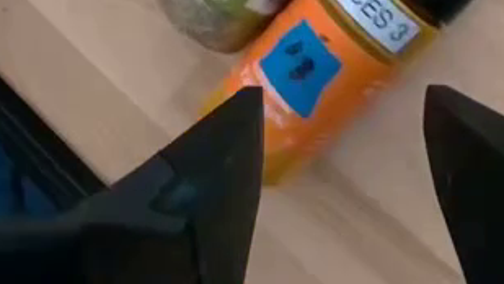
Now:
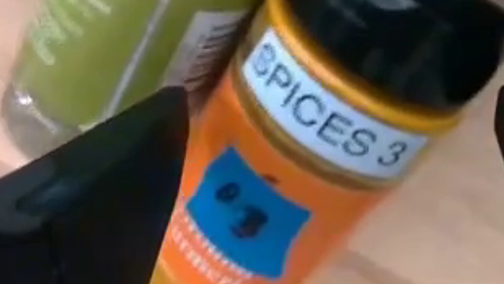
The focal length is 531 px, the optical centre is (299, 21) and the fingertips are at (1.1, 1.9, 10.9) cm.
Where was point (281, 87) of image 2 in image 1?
out of view
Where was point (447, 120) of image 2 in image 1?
[433, 28]
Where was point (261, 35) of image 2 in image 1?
out of view
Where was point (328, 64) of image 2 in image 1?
out of view
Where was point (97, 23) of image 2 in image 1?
out of view
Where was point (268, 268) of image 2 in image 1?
[303, 108]
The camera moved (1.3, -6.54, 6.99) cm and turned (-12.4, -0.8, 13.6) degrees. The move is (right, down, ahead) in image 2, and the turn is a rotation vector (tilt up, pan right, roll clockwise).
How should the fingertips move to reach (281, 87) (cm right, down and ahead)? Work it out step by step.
Match in image 1: out of view, so can't triangulate
Depth ≈ 9.7 cm
Right of the camera = (x - centre x) * depth / focal length = (281 - 299) * 9.7 / 531 = -0.3 cm
Down from the camera = (y - centre y) * depth / focal length = (87 - 21) * 9.7 / 531 = 1.2 cm
Offset = (right, down, depth) - fingertips = (-0.3, 1.2, 9.7) - (1.1, 1.9, 10.9) = (-1.4, -0.7, -1.2) cm
Between the fingers? maybe
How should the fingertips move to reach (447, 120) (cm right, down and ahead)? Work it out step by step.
Match in image 1: (433, 28)
Lens distortion: small
With the camera's turn undone = (433, 28) rotated by (12.4, 0.8, -13.6) degrees = (429, -122)
Disparity in y = -122 - 120 = -242 px
Pixels from centre = -122 - 21 = -143 px
Depth = (focal length * move down - pixels from centre * move ahead) / disparity = (531 * (-6.54) - (-143) * 6.99) / (-242) = (-3472.74 - (-999.57)) / (-242) = -2473.17 / (-242) = 10.2 cm
Right of the camera = (x - centre x) * depth / focal length = (447 - 299) * 10.2 / 531 = 2.8 cm
Down from the camera = (y - centre y) * depth / focal length = (120 - 21) * 10.2 / 531 = 1.9 cm
Offset = (right, down, depth) - fingertips = (2.8, 1.9, 10.2) - (1.1, 1.9, 10.9) = (1.7, 0.0, -0.7) cm
Between the fingers? yes
